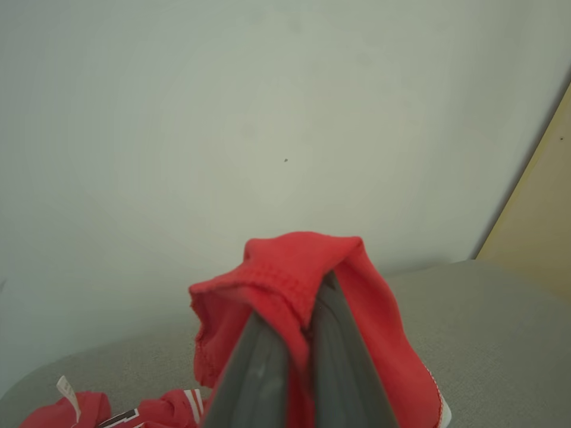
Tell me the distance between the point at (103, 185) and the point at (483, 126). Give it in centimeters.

68.6cm

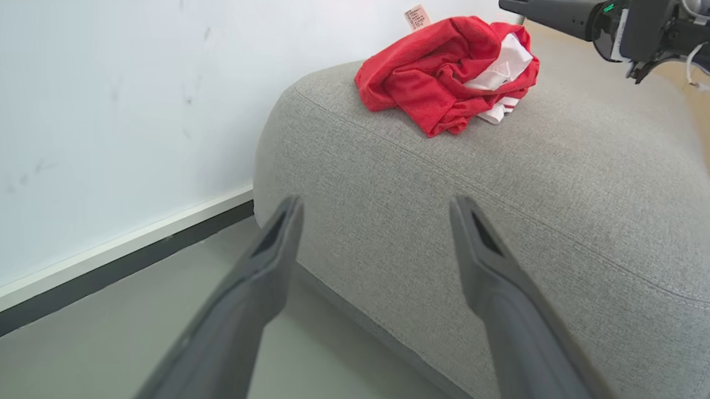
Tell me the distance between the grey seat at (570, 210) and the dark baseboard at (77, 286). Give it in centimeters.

60.7cm

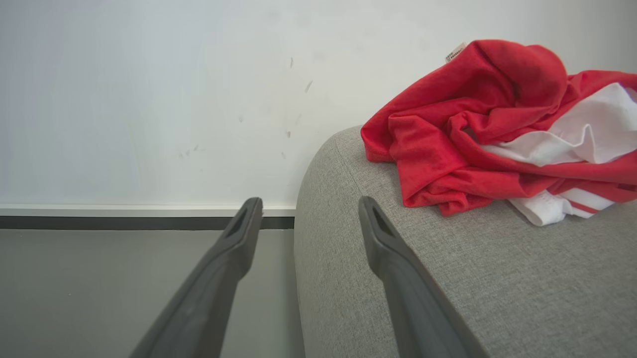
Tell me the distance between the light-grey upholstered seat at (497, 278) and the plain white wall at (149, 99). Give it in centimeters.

51.3cm

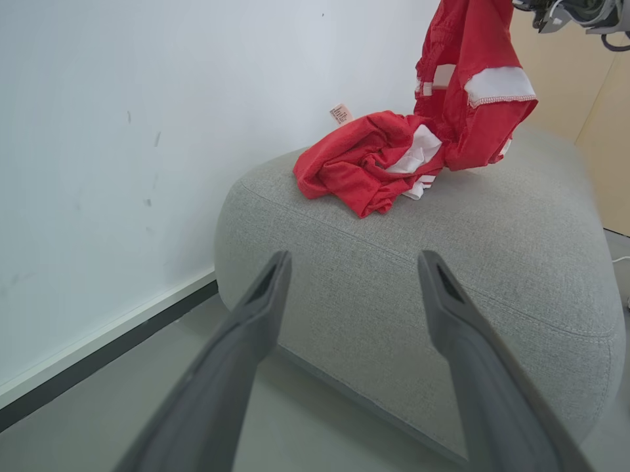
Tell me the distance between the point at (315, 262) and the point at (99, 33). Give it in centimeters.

36.6cm

